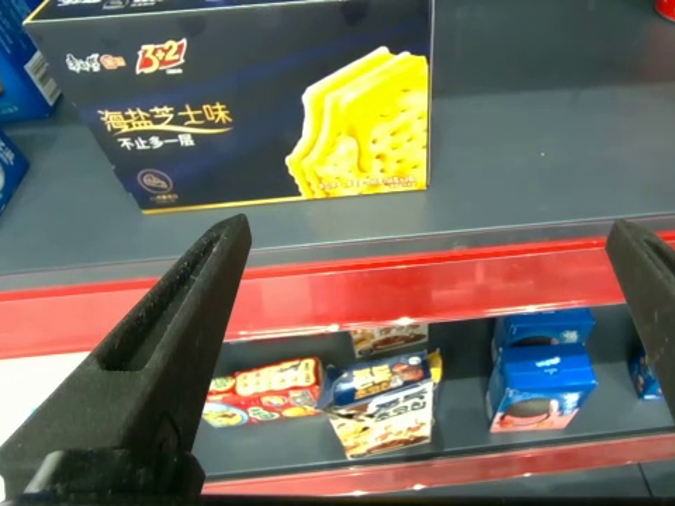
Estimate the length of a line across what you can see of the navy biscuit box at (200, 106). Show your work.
Physical size ~ 15.7 cm
Edge pixels: (75, 106), (428, 106)
Apparent size = 428 - 75 = 353 px
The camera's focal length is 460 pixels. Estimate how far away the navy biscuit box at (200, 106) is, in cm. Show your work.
Distance from the camera = focal length * physical size / apparent size = 460 * 15.7 / 353 = 20.5 cm
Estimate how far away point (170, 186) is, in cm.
23.6
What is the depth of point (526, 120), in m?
0.291
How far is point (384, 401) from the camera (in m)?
0.451
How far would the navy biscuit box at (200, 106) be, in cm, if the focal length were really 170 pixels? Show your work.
Distance from the camera = focal length * physical size / apparent size = 170 * 15.7 / 353 = 7.6 cm
